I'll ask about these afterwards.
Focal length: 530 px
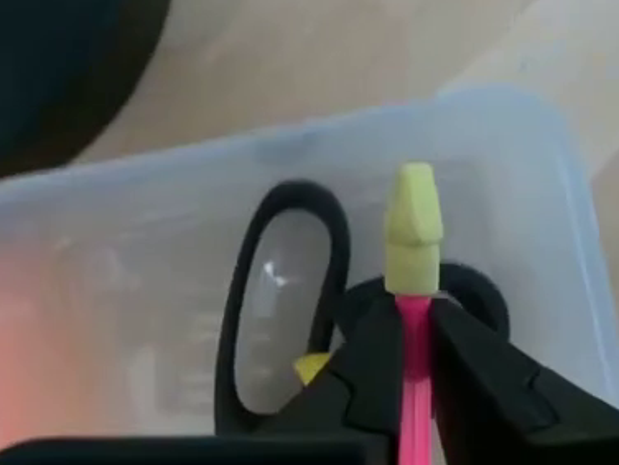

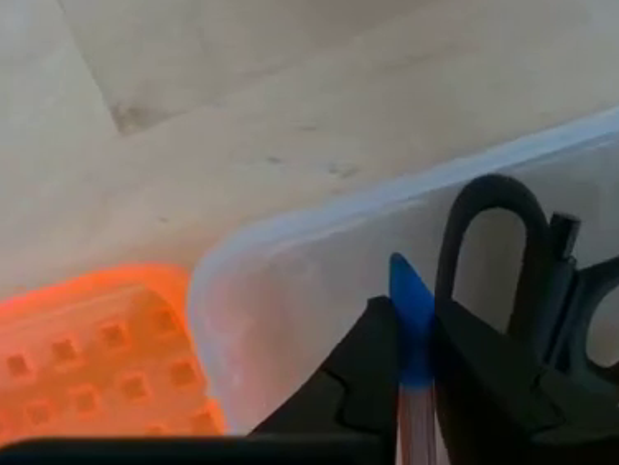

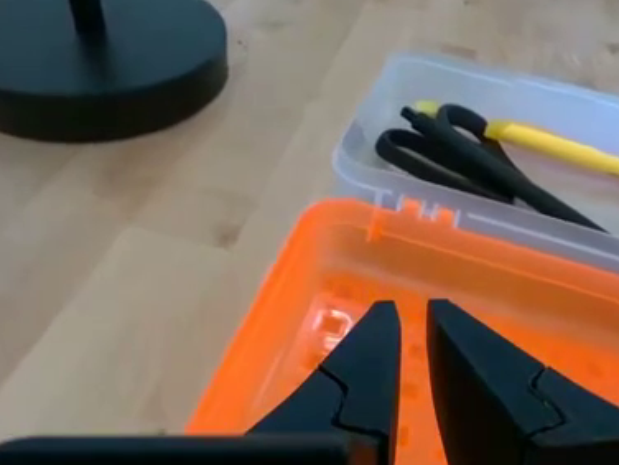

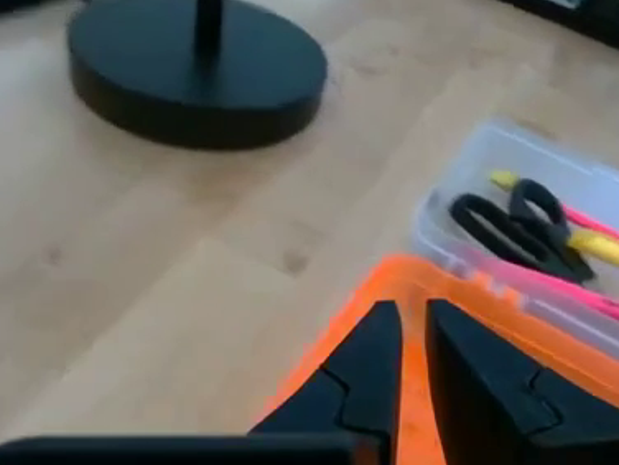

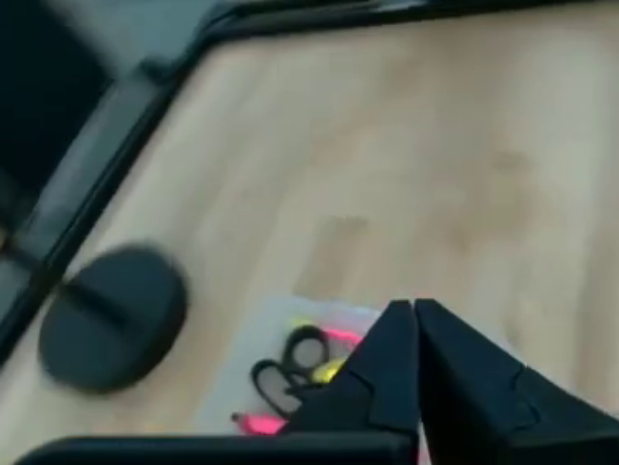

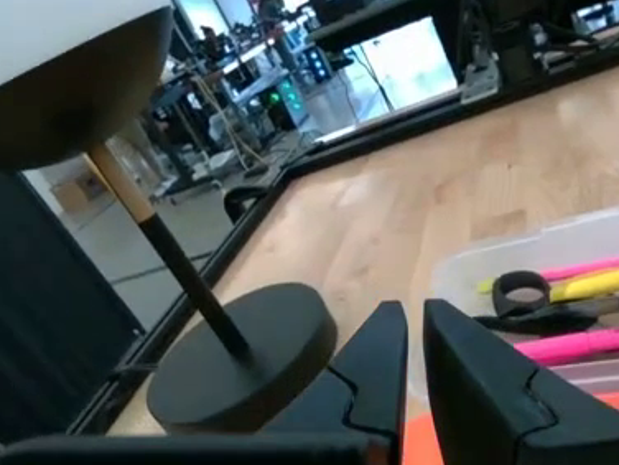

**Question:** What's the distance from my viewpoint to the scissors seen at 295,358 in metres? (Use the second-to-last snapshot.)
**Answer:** The camera is 0.417 m from the scissors seen at 295,358.

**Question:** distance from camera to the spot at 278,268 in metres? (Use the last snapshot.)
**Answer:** Depth: 0.575 m.

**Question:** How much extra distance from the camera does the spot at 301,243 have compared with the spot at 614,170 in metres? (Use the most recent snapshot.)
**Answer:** 0.186 m, approximately.

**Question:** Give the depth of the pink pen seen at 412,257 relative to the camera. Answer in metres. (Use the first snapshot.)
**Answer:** 0.093 m from the camera.

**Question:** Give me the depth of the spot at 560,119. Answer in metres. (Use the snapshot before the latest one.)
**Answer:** Approximately 0.457 m.

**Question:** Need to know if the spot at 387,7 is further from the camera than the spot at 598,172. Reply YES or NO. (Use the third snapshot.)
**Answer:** YES

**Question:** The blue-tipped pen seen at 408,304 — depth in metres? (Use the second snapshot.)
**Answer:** 0.102 m from the camera.

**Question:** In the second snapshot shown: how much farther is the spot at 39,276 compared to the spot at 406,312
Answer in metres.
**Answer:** Depth difference is 0.073 m.

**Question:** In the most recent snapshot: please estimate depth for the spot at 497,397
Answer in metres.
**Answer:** The camera is 0.065 m from the spot at 497,397.

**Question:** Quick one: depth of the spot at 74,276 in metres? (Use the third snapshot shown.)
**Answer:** Around 0.225 m.

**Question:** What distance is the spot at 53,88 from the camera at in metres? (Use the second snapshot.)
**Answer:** I'd say 0.158 m.

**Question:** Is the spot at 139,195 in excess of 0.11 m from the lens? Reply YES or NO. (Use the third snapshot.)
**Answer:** YES

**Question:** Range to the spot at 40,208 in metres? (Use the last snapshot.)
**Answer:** It's roughly 2.352 m from the lens.

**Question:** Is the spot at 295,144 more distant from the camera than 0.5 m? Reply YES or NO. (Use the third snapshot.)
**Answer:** NO

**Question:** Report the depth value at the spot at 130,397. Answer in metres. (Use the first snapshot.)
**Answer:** The depth is 0.134 m.

